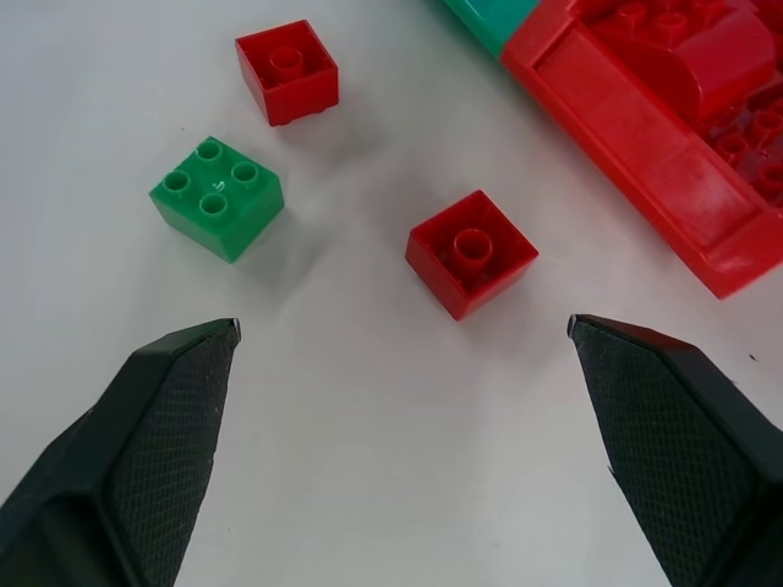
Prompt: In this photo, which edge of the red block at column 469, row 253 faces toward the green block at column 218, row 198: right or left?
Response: Left

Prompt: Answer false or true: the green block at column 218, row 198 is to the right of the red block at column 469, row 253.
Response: False

